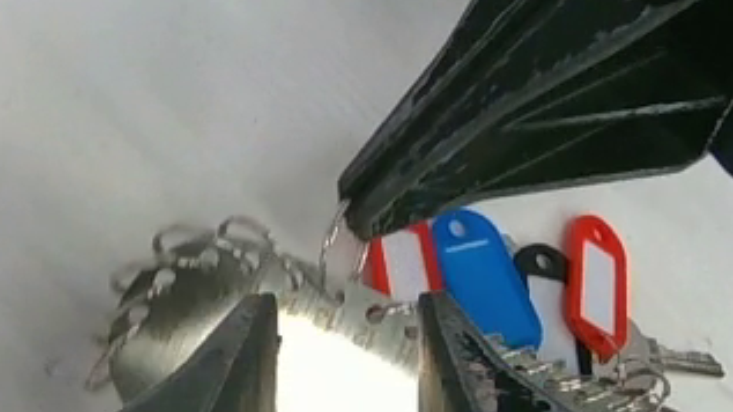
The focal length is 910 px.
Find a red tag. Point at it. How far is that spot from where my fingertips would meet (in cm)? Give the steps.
Where the fingertips would meet: pixel (344, 311), depth ≈ 14.9 cm
Red tag: pixel (593, 248), depth ≈ 27.8 cm
Forward = object depth − fingertip depth = 27.8 − 14.9 = 12.9 cm
Right of the fingertips ≈ 7.4 cm
Down from the fingertips ≈ -0.3 cm
Straight-line distance = √(forward² + right² + down²) = √(12.9² + 7.4² + (-0.3)²) = 14.9 cm
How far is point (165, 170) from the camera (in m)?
0.233
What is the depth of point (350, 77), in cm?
26.7
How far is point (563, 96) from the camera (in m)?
0.179
